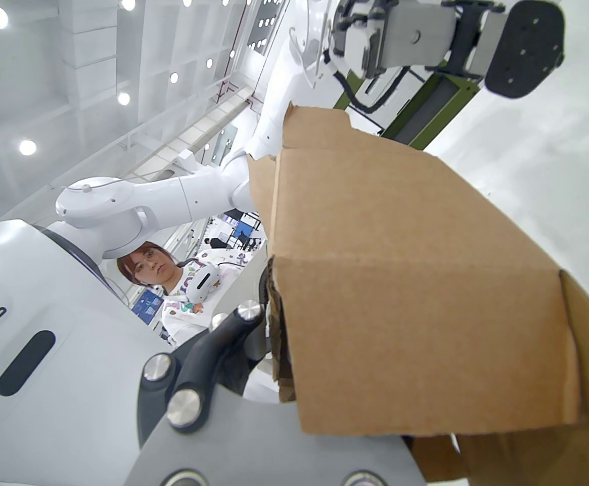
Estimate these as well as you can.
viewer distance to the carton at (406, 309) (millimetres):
57
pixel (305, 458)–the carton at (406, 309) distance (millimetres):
39
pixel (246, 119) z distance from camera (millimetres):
6209
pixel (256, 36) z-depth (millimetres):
5636
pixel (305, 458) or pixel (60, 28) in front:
pixel (305, 458)
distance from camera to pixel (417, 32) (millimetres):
161
